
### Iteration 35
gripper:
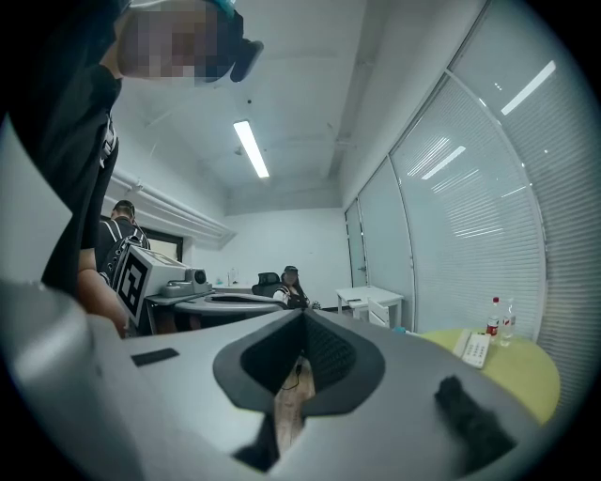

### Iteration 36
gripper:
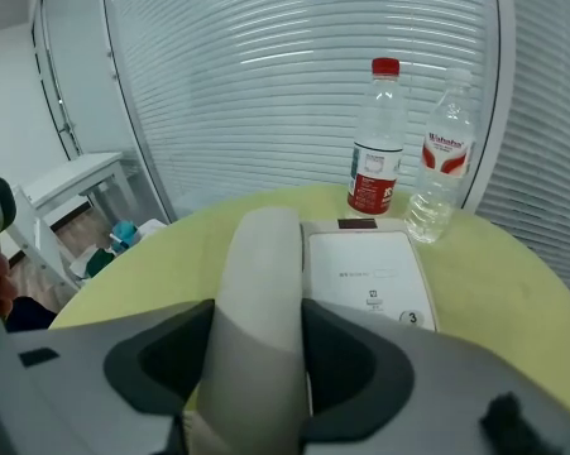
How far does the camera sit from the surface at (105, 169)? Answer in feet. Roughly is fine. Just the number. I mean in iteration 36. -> 2
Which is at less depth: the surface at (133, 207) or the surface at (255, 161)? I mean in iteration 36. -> surface at (255, 161)
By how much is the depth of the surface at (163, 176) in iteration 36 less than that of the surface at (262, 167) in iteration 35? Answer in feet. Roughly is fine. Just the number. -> 5
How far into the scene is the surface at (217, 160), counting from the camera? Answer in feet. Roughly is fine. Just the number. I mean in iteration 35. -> 9
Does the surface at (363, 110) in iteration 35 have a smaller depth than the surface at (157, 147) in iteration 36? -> No.
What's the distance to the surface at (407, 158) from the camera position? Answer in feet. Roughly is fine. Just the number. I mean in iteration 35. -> 4
